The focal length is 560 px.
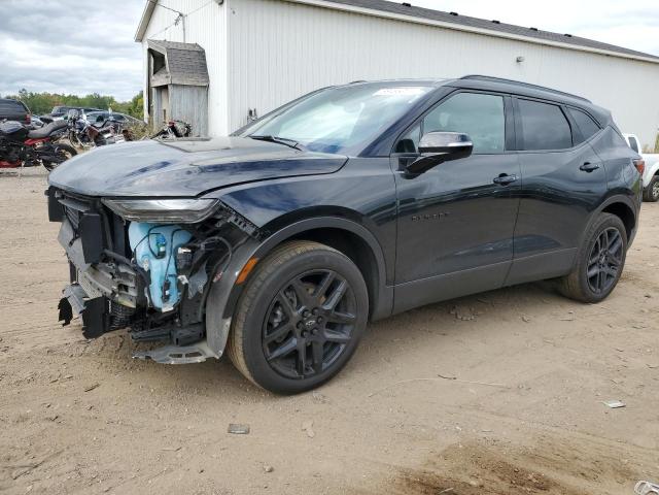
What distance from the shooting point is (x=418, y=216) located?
3.50 metres

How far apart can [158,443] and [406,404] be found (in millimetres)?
1361

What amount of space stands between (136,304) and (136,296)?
0.08m

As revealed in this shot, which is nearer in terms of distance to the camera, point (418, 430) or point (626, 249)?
point (418, 430)

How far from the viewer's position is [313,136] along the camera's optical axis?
375cm

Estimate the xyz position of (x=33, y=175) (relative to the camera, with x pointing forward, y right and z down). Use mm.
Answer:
(12656, -6671, -1613)

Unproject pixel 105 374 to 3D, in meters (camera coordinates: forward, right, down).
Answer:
(3.35, -1.34, 0.76)

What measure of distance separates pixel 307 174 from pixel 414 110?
0.95 m

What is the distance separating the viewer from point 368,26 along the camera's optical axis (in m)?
15.6

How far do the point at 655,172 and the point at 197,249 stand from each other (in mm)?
13363

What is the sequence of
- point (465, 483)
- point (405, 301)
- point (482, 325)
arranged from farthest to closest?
1. point (482, 325)
2. point (405, 301)
3. point (465, 483)

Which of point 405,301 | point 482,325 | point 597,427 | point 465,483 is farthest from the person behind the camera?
point 482,325

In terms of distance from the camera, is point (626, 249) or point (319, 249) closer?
point (319, 249)

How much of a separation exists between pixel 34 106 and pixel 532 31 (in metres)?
62.3

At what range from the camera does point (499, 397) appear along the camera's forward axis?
334 cm

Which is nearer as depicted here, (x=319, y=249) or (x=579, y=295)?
(x=319, y=249)

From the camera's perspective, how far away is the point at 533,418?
123 inches

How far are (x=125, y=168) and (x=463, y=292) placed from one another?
2.39 meters

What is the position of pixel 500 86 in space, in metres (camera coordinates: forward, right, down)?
(4.20, 1.28, -1.20)

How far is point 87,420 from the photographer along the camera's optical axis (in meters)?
2.88

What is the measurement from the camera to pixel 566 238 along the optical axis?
4.59m

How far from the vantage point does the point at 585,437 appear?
2.95m

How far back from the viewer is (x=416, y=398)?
10.8ft
